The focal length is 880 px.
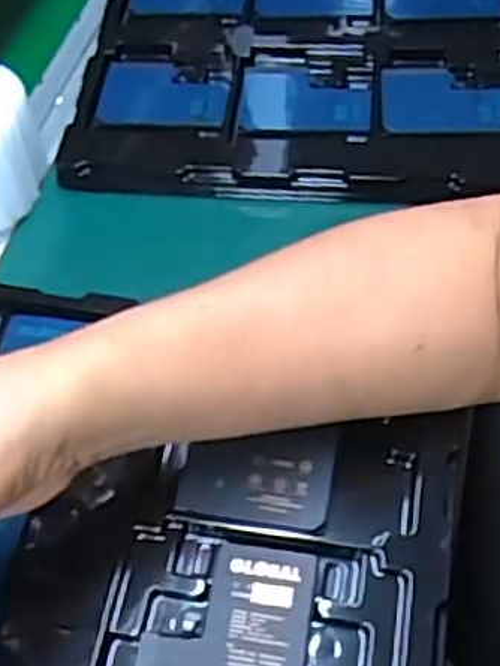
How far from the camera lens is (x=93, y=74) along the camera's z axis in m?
0.631

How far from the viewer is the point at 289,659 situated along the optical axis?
0.353 m

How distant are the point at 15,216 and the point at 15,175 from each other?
0.026 meters

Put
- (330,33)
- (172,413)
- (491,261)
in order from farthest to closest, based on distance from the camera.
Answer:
(330,33), (491,261), (172,413)

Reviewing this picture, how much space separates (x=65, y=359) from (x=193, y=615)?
12.9 cm

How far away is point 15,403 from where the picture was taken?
0.297 m

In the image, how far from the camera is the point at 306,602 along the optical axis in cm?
36.5

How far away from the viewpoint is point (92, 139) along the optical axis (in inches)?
23.47

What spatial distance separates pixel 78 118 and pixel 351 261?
315 mm

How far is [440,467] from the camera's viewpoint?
0.399m

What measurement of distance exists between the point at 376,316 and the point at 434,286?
0.030m

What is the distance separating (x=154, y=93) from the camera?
24.42 inches

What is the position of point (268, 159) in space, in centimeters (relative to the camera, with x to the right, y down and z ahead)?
(1.2, -11.3, 57.1)

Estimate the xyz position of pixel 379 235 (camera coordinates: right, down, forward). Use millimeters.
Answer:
(56, -42, 378)

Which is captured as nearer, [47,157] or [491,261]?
[491,261]

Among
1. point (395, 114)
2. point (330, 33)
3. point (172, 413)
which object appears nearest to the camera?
point (172, 413)

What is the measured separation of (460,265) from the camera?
1.214 feet

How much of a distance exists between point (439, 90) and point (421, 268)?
280mm

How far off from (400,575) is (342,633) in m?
0.034

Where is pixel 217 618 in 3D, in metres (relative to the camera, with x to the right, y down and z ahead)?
(-0.013, 0.117, 0.364)

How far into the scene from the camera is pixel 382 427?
1.306ft

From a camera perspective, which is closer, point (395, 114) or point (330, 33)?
point (395, 114)
